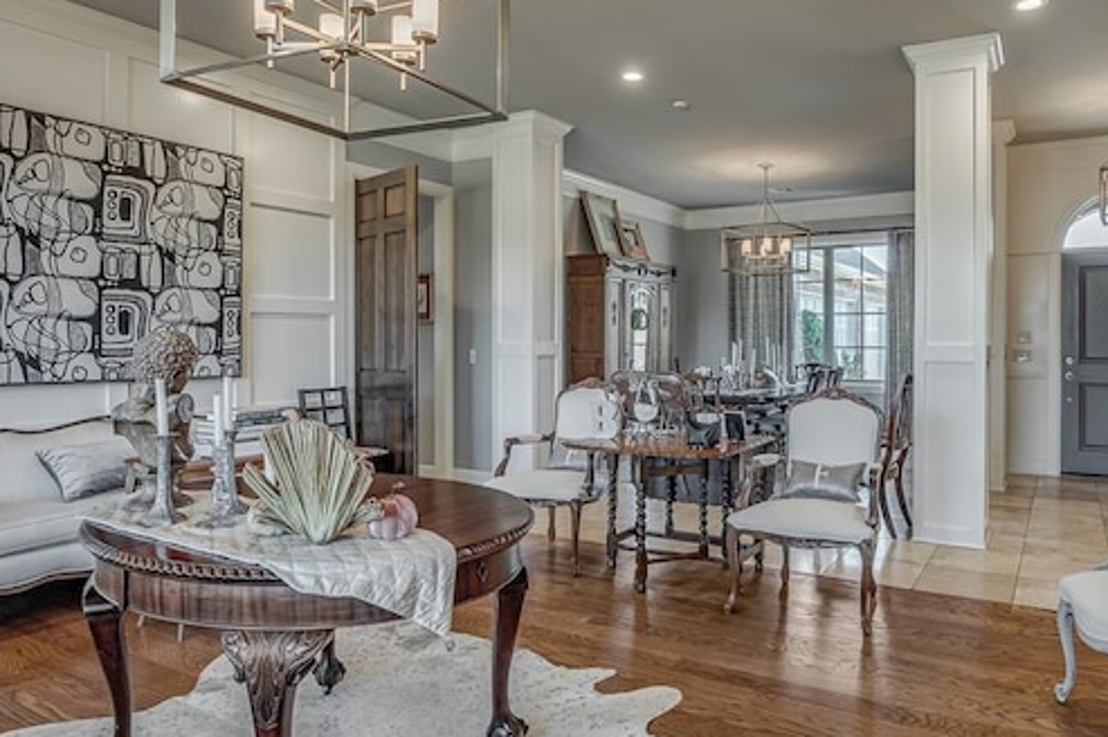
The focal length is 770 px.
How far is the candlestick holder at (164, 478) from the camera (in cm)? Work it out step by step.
Endpoints: (156, 432), (161, 525)
Actual size ≈ 23.8 cm
Apparent size = √((161 − 156)² + (525 − 432)²) = 93 px
Depth = focal length × actual size / apparent size = 770 × 23.8 / 93 = 197.1 cm
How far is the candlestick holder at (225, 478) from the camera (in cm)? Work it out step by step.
Endpoints: (230, 429), (213, 527)
Actual size ≈ 25.4 cm
Apparent size = √((230 − 213)² + (527 − 429)²) = 99 px
Depth = focal length × actual size / apparent size = 770 × 25.4 / 99 = 197.6 cm
